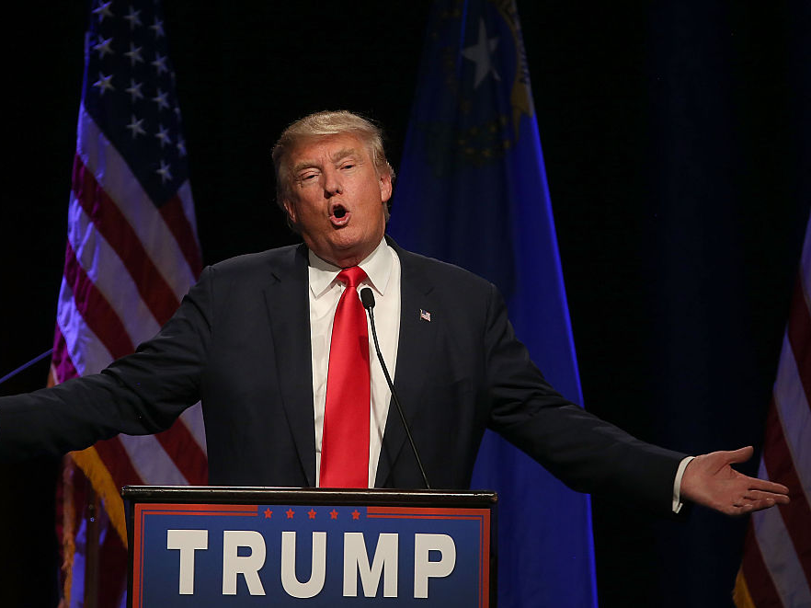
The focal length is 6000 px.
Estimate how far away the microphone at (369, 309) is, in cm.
1118.3
